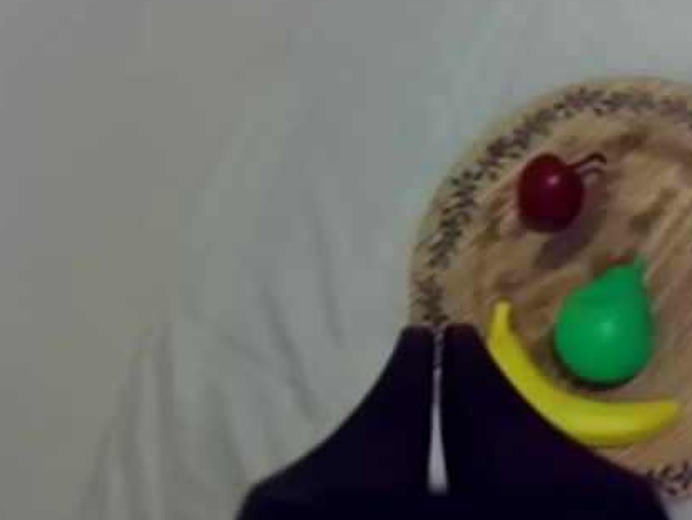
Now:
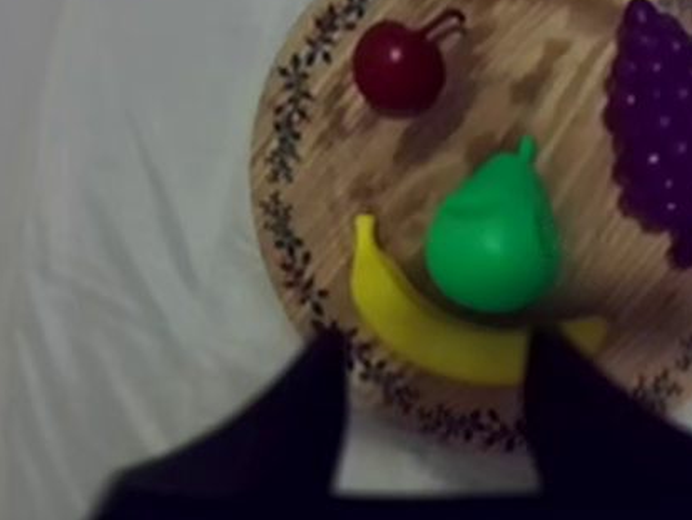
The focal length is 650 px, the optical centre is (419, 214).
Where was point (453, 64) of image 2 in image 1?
[590, 196]
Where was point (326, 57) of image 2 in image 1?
[492, 176]
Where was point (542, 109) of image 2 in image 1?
[651, 239]
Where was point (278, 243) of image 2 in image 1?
[426, 316]
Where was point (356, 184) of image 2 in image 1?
[500, 278]
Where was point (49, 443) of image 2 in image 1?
[151, 461]
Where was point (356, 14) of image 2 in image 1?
[520, 146]
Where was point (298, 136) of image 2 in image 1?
[459, 233]
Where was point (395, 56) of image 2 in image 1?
[552, 180]
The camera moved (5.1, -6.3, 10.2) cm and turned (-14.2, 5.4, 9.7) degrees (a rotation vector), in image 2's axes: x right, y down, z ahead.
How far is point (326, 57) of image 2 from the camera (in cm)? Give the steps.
Match in image 1: (492, 176)
Lens distortion: small
With the camera's turn undone = (492, 176) rotated by (14.2, -5.4, -9.7) degrees = (411, 3)
Parallax in x = 411 - 326 = 85 px
Pixels from centre = 411 - 419 = -8 px
Depth = (focal length × move right - pixels from centre × move ahead) / parallax = (650 × 5.1 - (-8) × 10.2) / 85 = (3315 - (-81.6)) / 85 = 3396.6 / 85 = 40.0 cm
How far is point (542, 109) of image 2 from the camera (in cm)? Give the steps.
Match in image 1: (651, 239)
Lens distortion: too large to triangulate
Depth by eye ≈ 36.2 cm
